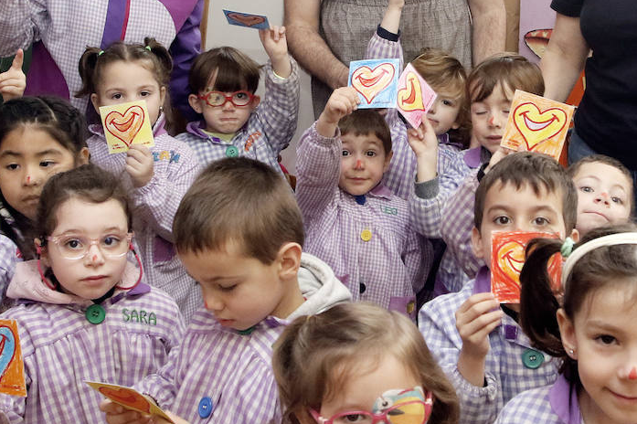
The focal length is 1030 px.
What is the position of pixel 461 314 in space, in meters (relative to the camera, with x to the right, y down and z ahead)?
(0.23, 0.17, 1.65)

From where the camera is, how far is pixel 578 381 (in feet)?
5.12

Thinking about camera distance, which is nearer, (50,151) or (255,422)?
(255,422)

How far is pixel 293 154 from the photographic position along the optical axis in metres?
4.57

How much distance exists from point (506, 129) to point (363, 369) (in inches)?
36.4

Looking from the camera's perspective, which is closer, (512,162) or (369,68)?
(512,162)

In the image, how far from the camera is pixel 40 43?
9.72ft

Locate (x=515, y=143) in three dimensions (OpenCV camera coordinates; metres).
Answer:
(0.44, -0.15, 2.25)

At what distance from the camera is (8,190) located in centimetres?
242

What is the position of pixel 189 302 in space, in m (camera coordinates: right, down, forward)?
(-0.33, 0.23, 2.68)

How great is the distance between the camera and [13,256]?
2.35 m

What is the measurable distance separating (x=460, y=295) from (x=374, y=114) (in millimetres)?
869

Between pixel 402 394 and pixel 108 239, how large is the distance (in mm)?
864

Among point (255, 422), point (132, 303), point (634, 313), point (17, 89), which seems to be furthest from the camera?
point (17, 89)

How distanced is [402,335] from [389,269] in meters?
1.15

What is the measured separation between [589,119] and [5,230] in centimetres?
144

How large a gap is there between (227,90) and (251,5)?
157cm

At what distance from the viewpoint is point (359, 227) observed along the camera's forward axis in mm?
2719

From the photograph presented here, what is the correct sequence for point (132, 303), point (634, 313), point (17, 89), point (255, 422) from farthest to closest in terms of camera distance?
point (17, 89) → point (132, 303) → point (255, 422) → point (634, 313)

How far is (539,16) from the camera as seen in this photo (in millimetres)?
4148

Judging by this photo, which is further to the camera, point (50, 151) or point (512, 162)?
point (50, 151)

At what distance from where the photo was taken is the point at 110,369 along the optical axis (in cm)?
212

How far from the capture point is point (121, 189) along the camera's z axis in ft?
7.22
